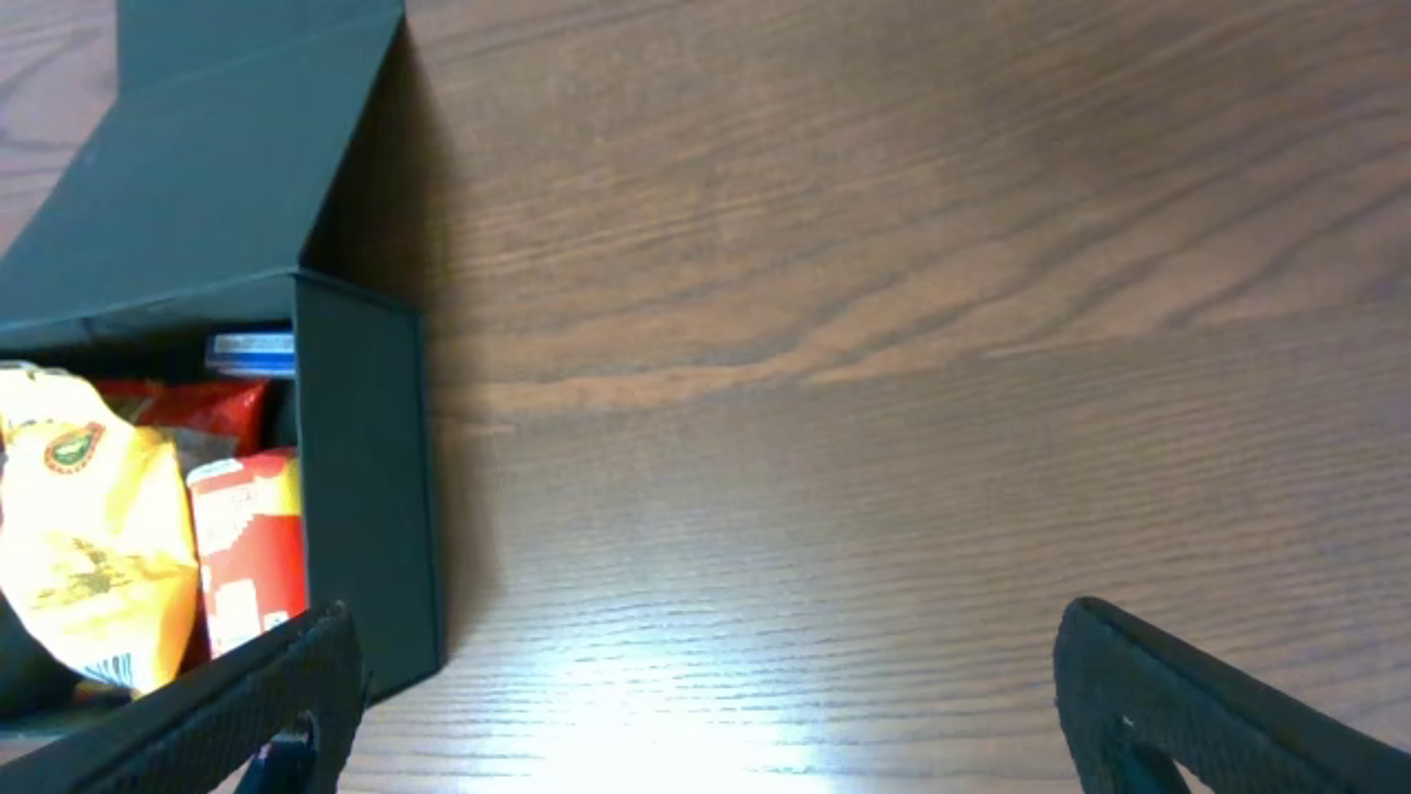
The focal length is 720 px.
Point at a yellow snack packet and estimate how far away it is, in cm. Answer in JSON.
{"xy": [100, 574], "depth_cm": 31.5}
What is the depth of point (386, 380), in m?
0.33
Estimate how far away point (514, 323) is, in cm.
35.0
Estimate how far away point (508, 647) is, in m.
0.34
